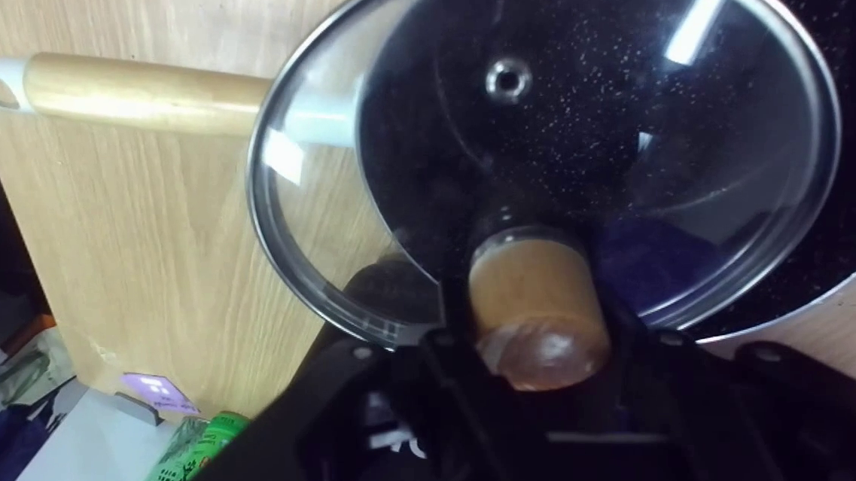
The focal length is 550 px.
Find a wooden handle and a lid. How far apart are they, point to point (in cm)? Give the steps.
Wooden handle: at (543, 336), depth ≈ 14.4 cm
Lid: at (597, 106), depth ≈ 15.4 cm
Difference across the image ≈ 6.5 cm
Depth difference = 15.4 - 14.4 = 1.0 cm
Total distance = √(difference across the image² + depth difference²) = √(6.5² + 1.0²) = 6.6 cm
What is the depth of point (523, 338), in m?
0.14
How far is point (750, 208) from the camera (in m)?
0.17
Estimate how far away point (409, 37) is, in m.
0.15
